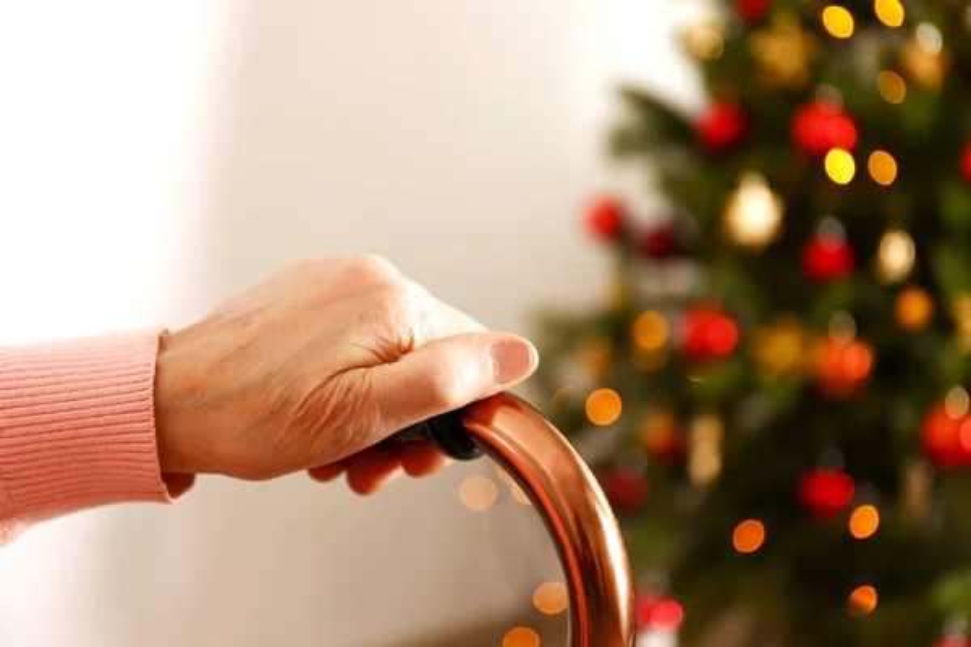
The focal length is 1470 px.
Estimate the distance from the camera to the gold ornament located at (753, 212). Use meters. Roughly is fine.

From the viewpoint of this photo, the gold ornament located at (753, 212) is 1.3 m away.

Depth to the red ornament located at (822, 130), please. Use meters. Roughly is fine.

By my estimate, the red ornament located at (822, 130) is 1.2 m from the camera.

